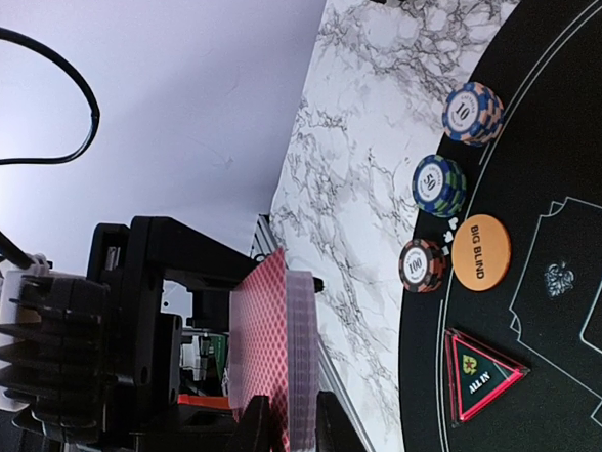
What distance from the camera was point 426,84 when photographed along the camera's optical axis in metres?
0.274

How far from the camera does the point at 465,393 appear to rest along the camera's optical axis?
0.198 meters

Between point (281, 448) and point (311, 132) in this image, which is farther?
point (311, 132)

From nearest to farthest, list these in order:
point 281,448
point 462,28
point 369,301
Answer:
point 281,448 < point 462,28 < point 369,301

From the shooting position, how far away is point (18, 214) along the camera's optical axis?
0.567 m

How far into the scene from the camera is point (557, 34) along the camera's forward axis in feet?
0.499

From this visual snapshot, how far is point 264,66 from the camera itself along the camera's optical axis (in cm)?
55.5

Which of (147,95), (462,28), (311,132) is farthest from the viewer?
(147,95)

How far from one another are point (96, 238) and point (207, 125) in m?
0.499

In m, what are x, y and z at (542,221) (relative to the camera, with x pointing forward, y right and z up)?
(0.169, 0.137, 0.003)

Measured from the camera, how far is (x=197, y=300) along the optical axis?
45.7 cm

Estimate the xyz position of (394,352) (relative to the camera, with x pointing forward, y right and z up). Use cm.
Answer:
(28.4, 8.1, -10.8)

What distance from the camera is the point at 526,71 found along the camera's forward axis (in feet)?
0.582

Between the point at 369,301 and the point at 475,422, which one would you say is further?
the point at 369,301

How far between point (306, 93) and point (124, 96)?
12.04 inches

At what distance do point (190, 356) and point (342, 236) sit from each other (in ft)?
3.876

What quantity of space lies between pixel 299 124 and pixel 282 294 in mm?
480

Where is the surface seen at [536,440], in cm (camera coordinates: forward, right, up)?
(14.5, 13.6, -12.1)

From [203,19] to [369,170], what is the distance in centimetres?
37.7

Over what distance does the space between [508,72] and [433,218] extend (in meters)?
0.121

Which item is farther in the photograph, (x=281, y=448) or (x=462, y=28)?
(x=462, y=28)

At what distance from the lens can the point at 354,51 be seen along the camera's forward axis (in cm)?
39.4

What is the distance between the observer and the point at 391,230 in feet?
1.016
